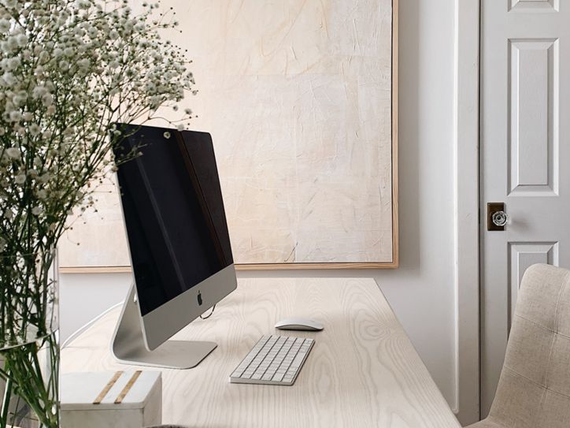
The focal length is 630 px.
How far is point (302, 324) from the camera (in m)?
1.454
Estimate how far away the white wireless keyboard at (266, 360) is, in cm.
120.7
